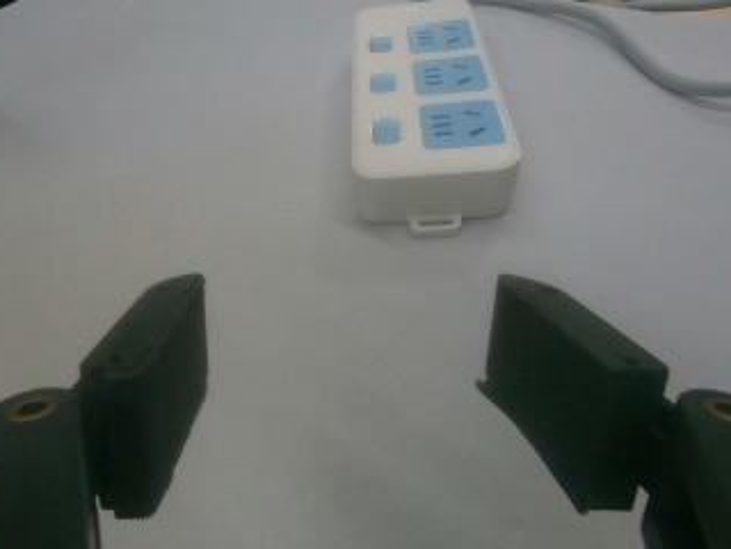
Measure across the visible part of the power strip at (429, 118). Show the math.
Actual span: about 7.0 cm
Endpoints: (351, 126), (506, 112)
Span in pixels = sqrt((506 - 351)^2 + (126 - 112)^2) = 156 px
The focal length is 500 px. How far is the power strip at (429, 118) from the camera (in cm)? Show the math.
Depth = focal length * actual span / span in pixels = 500 * 7.0 / 156 = 22.4 cm
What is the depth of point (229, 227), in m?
0.245
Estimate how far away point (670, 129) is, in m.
0.245
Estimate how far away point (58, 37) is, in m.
0.432
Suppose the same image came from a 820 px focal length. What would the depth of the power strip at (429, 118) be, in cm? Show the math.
Depth = focal length * actual span / span in pixels = 820 * 7.0 / 156 = 36.8 cm
